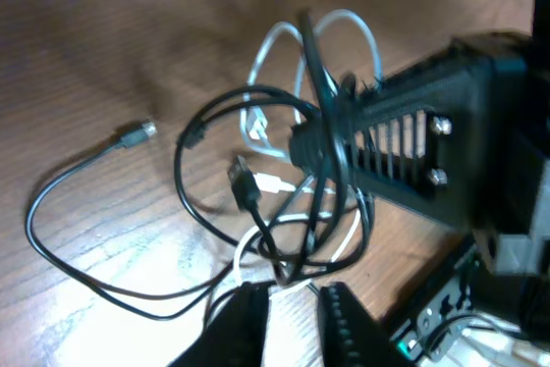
To be in line with the small plug at pixel x=244, y=188, the fingertips should slide 3.3 cm left.
The approach-axis offset between the TCP and the small plug at pixel x=244, y=188 is 13.4 cm.
